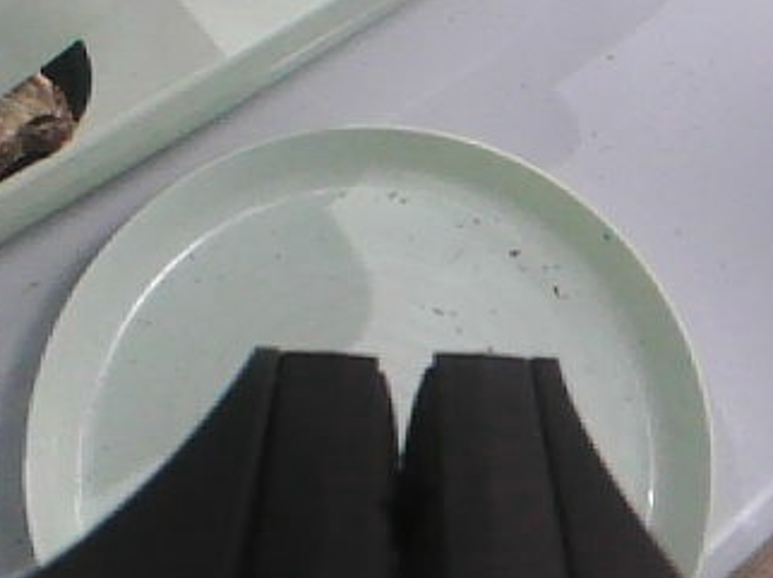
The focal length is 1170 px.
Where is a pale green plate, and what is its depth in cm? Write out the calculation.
Pixel: (402, 248)
Edge pixels: (51, 338), (690, 355)
Size in the image = sqrt((690 - 51)**2 + (355 - 338)**2) = 639 px
Actual size ~ 17.9 cm
Distance from the camera = focal length * actual size / size in the image = 1170 * 17.9 / 639 = 32.8 cm
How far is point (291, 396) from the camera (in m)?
0.106
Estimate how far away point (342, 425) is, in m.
0.101
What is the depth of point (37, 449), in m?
0.306
